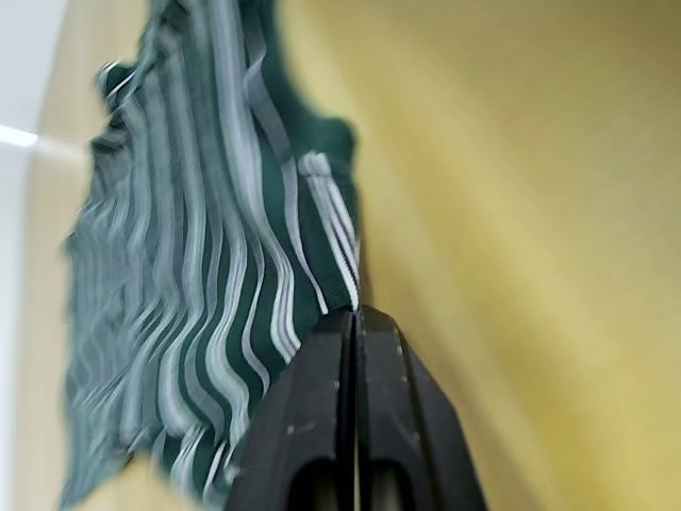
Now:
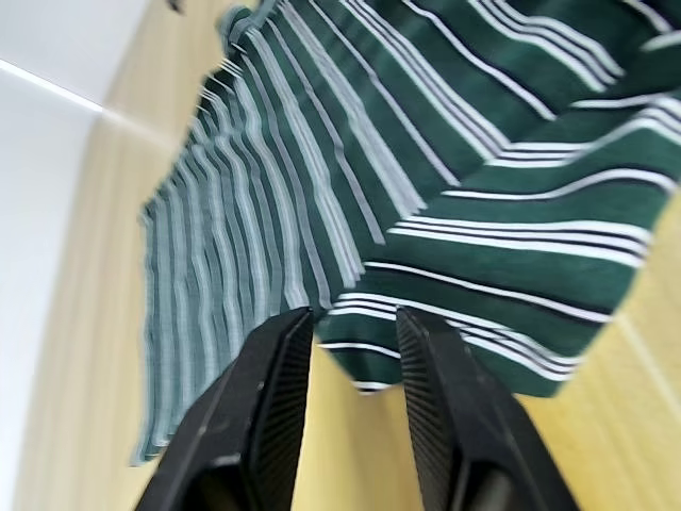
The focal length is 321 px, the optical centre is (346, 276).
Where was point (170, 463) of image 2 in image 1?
on the gripper
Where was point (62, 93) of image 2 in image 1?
out of view
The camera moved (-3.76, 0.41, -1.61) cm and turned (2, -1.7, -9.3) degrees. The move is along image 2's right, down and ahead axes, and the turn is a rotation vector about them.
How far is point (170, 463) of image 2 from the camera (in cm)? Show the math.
Match in image 1: it moves with the camera, so can't triangulate
Depth ≈ 5.2 cm
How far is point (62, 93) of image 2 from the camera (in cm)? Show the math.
Match in image 1: out of view, so can't triangulate
Depth ≈ 78.5 cm
